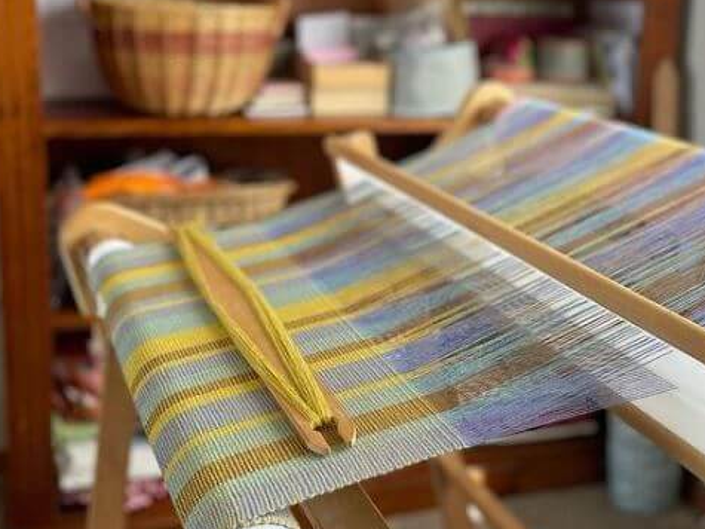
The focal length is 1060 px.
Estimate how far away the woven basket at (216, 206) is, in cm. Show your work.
Endpoints: (112, 200), (292, 197)
Real size ≈ 31.2 cm
Size in the image = √((292 - 112)² + (200 - 197)²) = 180 px
Distance from the camera = focal length · real size / size in the image = 1060 · 31.2 / 180 = 183.7 cm
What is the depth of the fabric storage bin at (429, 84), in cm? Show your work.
Endpoints: (391, 78), (478, 78)
Real size ≈ 16.8 cm
Size in the image = 478 - 391 = 87 px
Distance from the camera = focal length · real size / size in the image = 1060 · 16.8 / 87 = 204.7 cm
